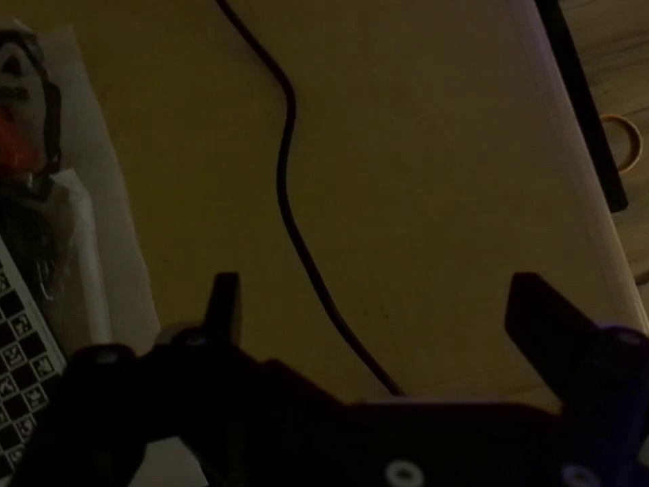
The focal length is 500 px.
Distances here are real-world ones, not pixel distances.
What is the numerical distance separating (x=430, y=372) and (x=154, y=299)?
9.56 inches

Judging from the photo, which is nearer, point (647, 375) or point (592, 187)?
point (647, 375)

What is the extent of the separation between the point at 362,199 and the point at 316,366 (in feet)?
0.480

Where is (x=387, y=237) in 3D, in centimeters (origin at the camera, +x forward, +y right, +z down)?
(42.0, 5.2, -0.5)

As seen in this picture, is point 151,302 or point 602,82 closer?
point 151,302

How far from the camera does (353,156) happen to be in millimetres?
429

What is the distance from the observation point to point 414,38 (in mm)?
435

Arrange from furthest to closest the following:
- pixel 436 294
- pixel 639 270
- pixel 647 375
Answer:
pixel 639 270
pixel 436 294
pixel 647 375

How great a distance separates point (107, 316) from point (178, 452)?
132 mm

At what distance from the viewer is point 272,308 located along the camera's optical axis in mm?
422

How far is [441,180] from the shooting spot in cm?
42.2

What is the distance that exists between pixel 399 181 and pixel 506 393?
190mm

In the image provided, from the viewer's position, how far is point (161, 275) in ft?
1.416

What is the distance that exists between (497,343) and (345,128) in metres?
0.216

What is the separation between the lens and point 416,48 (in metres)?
0.434

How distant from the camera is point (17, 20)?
46.4 centimetres

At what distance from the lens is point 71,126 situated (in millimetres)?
436

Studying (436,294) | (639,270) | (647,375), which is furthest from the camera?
(639,270)

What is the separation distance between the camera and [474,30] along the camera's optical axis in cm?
43.2

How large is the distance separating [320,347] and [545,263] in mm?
192

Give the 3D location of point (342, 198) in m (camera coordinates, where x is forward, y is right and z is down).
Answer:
(0.427, 0.015, -0.038)

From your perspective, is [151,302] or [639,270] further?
[639,270]

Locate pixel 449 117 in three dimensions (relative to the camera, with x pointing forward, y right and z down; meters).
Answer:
(0.426, 0.104, -0.106)
